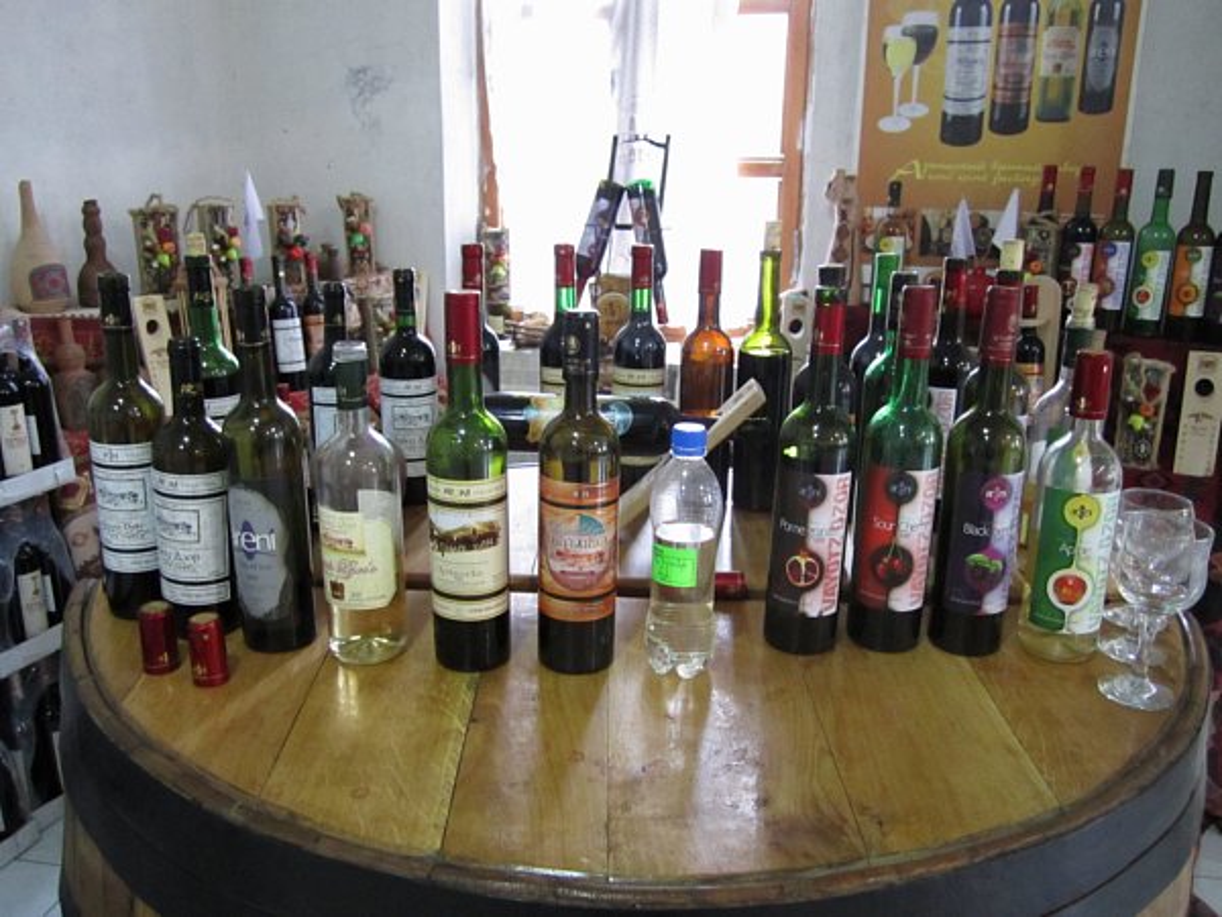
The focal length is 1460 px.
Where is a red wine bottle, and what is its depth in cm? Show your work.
Pixel: (897, 494)
Edges: (880, 649), (921, 286)
Apparent span = √((921 - 880)² + (649 - 286)²) = 365 px
True span ≈ 30.2 cm
Depth = focal length × true span / apparent span = 1460 × 30.2 / 365 = 120.8 cm
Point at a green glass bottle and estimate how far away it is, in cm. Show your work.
Pixel: (469, 506)
Edges: (465, 290), (473, 669)
Apparent span = √((473 - 465)² + (669 - 290)²) = 379 px
True span ≈ 30.2 cm
Depth = focal length × true span / apparent span = 1460 × 30.2 / 379 = 116.3 cm
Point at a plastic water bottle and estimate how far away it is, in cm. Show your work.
Pixel: (683, 557)
Edges: (679, 673), (691, 424)
Apparent span = √((691 - 679)² + (673 - 424)²) = 249 px
True span ≈ 21.8 cm
Depth = focal length × true span / apparent span = 1460 × 21.8 / 249 = 127.8 cm
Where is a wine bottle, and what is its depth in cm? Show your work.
Pixel: (813, 498)
Edges: (797, 649), (834, 290)
Apparent span = √((834 - 797)² + (649 - 290)²) = 361 px
True span ≈ 29.6 cm
Depth = focal length × true span / apparent span = 1460 × 29.6 / 361 = 119.7 cm
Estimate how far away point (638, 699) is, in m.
1.18
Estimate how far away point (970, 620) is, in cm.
124.2
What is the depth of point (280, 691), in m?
1.18
